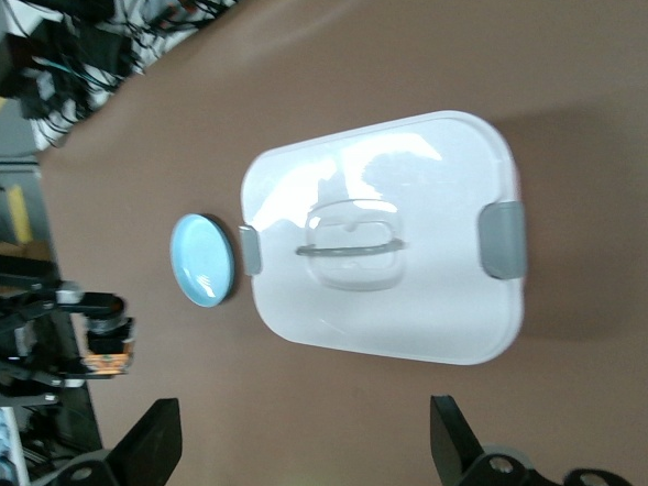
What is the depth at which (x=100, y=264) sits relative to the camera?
1.14 meters

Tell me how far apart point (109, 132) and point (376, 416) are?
0.87 m

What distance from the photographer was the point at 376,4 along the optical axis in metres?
0.56

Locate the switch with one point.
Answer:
(109, 340)

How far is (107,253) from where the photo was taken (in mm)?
1111

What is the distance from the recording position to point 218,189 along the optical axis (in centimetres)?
80.6

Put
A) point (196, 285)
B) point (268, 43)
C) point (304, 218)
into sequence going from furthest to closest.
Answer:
point (196, 285) > point (268, 43) > point (304, 218)

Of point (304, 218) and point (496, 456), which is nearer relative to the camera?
point (496, 456)

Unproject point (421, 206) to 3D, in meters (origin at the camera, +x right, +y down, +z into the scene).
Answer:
(0.092, -0.034, 0.398)

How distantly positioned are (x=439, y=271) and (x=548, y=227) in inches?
6.66

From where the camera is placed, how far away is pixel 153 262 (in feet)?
3.22

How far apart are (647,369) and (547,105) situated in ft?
0.99

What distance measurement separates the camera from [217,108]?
77.6 cm

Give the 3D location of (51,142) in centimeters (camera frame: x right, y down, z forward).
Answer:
(-77.1, -28.5, 121.6)

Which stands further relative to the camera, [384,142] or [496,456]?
[384,142]

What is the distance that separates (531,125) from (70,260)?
126.1 centimetres

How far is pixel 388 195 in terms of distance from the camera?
1.369 ft

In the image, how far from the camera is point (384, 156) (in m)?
0.41
